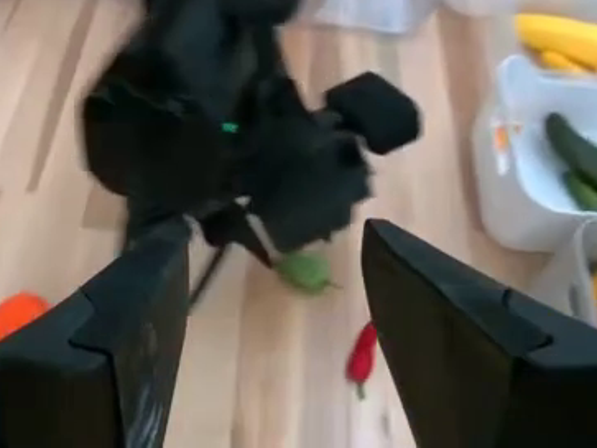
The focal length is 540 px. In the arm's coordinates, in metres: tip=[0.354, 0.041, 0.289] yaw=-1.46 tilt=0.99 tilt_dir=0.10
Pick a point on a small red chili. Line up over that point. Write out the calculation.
Small red chili: pixel (362, 356)
Going straight down, the gripper lands: below the image
Error right in the image ≈ 0.086 m
Error up in the image ≈ 0.055 m
Image right, in the arm's axes = (cos(yaw), sin(yaw)) = (cos(-1.46), sin(-1.46)) = (0.111, -0.994)
Image up, in the arm's axes = (-sin(yaw), cos(yaw)) = (0.994, 0.111)
Move = error right × image right + error up × image up = 0.086 × (0.111, -0.994) + 0.055 × (0.994, 0.111) = (0.064, -0.079) m
New position = tip + move = (0.354, 0.041) + (0.064, -0.079) = (0.418, -0.038) m
Length of the move = √(0.064² + (-0.079)²) = 0.102 m
Already lined up (within 0.02 m)? 0.102 ≥ 0.02, so no
